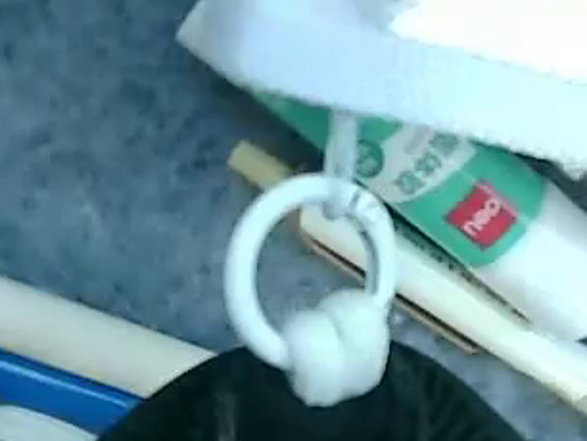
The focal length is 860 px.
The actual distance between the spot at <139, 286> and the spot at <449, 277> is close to 0.058 m.
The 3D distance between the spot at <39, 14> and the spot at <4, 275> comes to 0.051 m.
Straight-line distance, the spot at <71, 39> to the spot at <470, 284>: 0.078 m.
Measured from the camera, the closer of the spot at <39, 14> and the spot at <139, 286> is the spot at <39, 14>.
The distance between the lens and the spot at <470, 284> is 0.149 m.
